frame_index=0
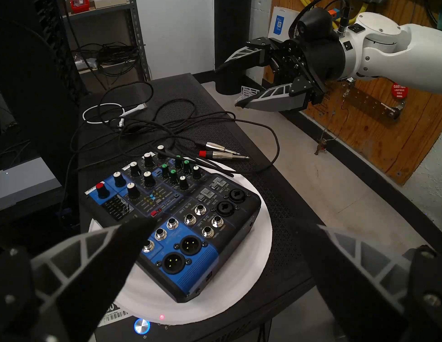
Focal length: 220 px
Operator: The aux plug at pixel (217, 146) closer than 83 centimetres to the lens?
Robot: yes
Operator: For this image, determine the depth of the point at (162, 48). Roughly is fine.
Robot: 163 centimetres
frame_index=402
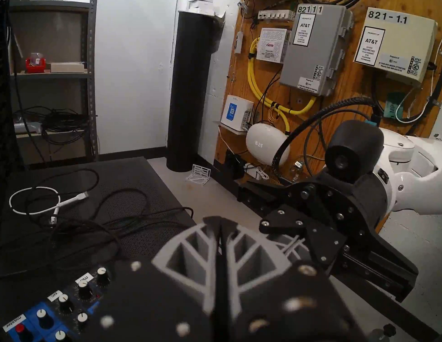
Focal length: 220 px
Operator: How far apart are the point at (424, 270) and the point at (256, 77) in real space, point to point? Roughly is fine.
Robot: 131 centimetres
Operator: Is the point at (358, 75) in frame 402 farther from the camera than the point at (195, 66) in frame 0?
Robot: no
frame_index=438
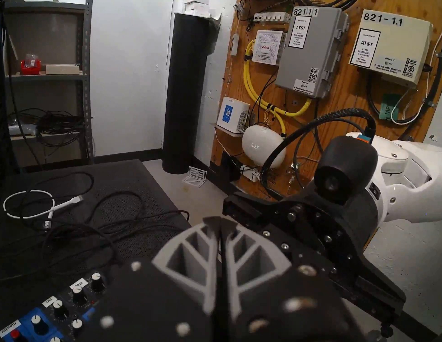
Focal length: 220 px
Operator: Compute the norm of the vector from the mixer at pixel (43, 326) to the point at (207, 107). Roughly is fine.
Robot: 165 centimetres
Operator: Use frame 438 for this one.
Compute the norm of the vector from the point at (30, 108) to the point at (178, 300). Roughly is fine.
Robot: 172 centimetres
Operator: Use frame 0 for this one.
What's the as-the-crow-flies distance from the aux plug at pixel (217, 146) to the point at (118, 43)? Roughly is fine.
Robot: 153 centimetres
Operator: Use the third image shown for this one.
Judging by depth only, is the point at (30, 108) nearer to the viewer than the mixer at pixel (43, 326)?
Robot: no
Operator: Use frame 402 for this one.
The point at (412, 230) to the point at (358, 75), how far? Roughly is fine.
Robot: 71 centimetres
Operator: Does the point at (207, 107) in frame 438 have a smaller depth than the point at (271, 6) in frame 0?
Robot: no
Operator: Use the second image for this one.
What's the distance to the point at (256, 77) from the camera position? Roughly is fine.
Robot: 128 centimetres
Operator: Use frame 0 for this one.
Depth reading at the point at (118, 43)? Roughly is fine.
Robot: 144 centimetres
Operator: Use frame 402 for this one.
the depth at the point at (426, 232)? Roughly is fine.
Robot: 78 centimetres
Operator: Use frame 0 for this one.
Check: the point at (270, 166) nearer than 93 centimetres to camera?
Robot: yes
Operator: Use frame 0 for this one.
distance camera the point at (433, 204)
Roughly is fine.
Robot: 88 centimetres
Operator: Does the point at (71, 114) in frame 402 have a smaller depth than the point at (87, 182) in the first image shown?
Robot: no
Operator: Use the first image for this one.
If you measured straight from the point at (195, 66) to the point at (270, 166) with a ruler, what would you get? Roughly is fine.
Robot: 175 centimetres
